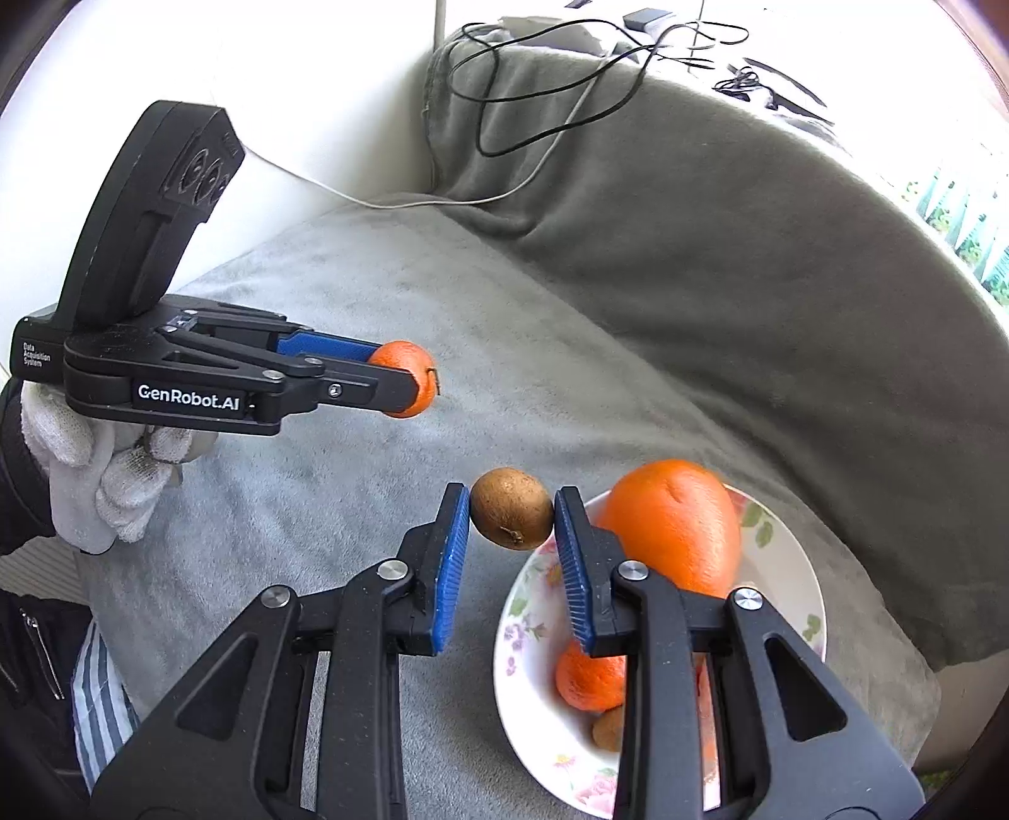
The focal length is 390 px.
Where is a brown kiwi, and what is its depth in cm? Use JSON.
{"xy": [511, 518], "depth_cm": 11.6}
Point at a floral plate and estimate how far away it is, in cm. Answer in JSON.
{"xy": [789, 587], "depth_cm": 15.4}
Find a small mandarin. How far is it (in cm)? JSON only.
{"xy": [590, 682], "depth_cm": 12.0}
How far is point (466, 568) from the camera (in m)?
0.180
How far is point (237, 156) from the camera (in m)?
0.121
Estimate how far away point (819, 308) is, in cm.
17.3
